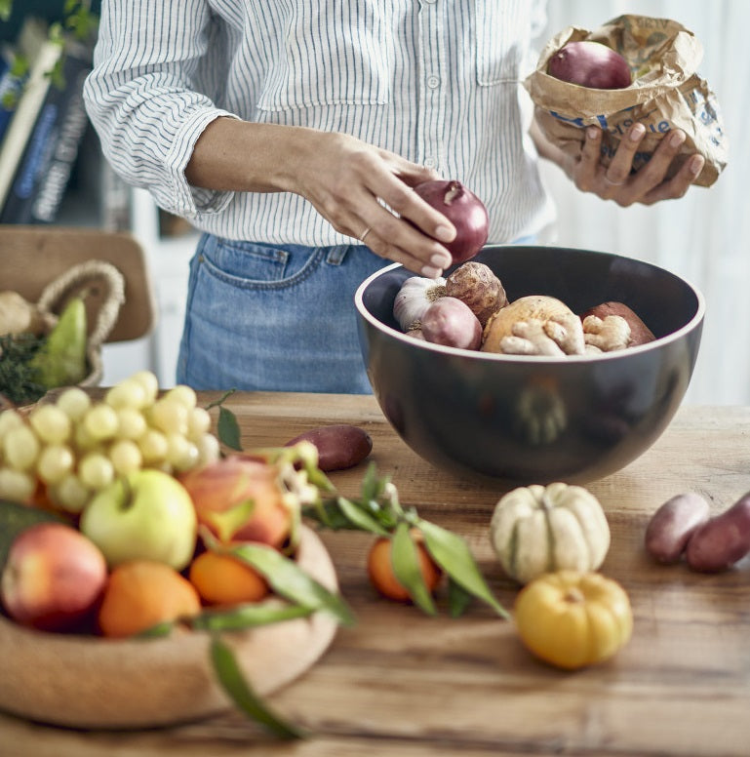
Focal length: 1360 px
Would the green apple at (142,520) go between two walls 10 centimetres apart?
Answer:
Yes
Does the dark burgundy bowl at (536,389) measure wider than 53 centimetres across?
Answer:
No
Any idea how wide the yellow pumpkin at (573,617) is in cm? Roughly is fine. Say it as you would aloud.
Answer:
Eight centimetres
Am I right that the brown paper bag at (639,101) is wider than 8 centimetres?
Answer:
Yes
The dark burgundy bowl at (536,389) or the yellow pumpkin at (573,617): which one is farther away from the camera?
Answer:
The dark burgundy bowl
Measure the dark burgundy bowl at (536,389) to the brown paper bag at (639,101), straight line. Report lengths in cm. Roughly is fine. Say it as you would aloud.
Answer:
Forty-three centimetres
